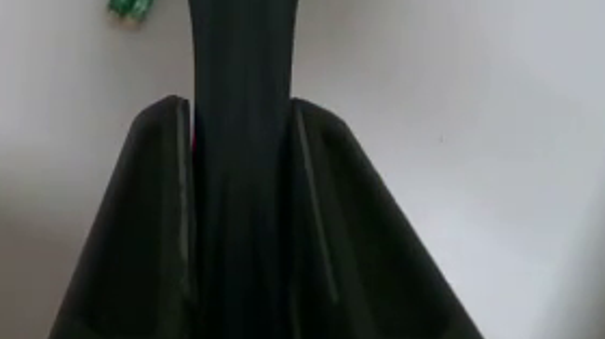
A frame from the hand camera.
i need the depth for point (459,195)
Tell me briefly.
Looks like 0.296 m.
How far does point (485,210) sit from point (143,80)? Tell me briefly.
Roughly 0.144 m.
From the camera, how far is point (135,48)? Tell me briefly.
It's 0.256 m away.
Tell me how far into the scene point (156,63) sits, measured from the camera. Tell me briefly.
About 0.256 m from the camera.
